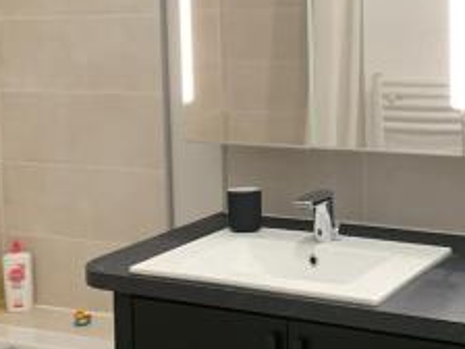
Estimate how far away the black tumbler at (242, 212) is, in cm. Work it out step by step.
Edge pixels: (244, 186), (244, 233)
Real size ≈ 12.1 cm
Apparent size = 233 - 186 = 47 px
Focal length ≈ 1000 px
Depth = focal length × real size / apparent size = 1000 × 12.1 / 47 = 257.4 cm
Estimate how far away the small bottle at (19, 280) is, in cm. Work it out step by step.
Edge pixels: (16, 240), (19, 312)
Real size ≈ 22.4 cm
Apparent size = √((19 - 16)² + (312 - 240)²) = 72 px
Depth = focal length × real size / apparent size = 1000 × 22.4 / 72 = 311.1 cm
